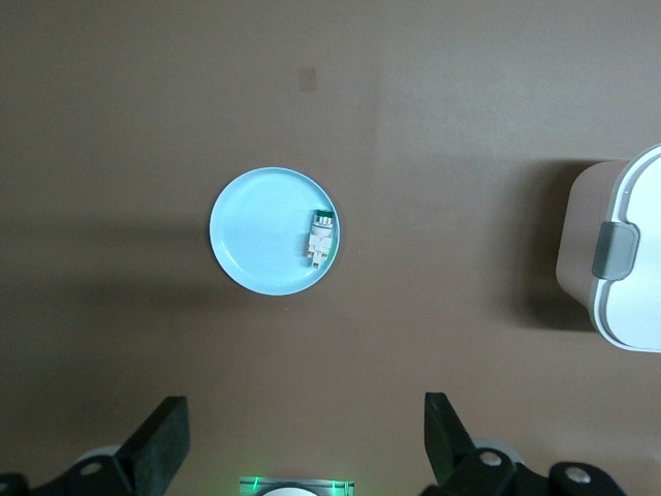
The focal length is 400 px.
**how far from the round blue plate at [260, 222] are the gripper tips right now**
about 44 centimetres

